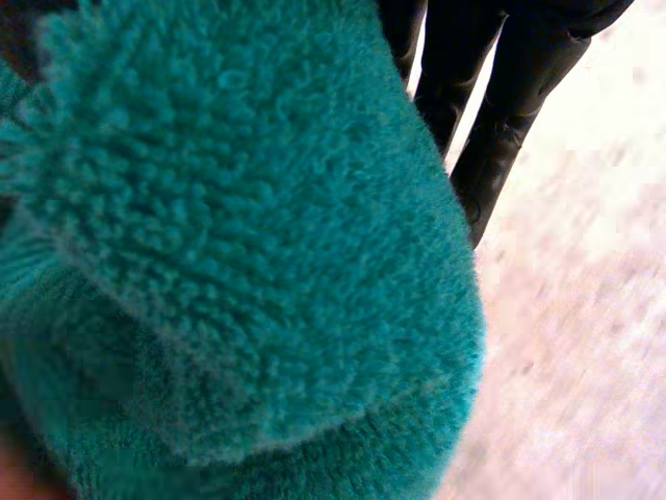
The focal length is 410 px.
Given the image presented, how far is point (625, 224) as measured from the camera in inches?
19.88

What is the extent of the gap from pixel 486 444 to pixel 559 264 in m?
0.23

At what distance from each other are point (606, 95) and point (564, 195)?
17.1 cm

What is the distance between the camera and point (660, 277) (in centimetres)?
48.1

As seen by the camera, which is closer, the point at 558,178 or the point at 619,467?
the point at 619,467

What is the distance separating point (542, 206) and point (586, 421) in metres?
0.25

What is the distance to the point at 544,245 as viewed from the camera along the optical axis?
1.657 feet

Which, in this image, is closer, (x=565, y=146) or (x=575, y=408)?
(x=575, y=408)

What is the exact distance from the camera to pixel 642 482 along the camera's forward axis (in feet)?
1.37

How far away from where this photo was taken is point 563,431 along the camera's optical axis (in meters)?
0.44

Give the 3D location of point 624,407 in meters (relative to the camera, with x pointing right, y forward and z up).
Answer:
(0.321, 0.440, -0.175)

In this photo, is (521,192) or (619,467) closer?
(619,467)

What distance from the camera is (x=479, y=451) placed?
1.442 feet

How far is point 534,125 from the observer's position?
0.56 m

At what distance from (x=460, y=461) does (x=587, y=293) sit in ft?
0.81

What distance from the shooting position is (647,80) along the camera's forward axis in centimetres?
56.5

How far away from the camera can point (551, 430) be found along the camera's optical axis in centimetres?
44.0

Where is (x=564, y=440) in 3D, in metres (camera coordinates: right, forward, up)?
(0.252, 0.436, -0.208)

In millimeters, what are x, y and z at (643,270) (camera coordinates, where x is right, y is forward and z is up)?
(376, 486, -28)

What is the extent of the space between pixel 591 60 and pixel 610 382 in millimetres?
442

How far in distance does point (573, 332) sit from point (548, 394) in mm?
77
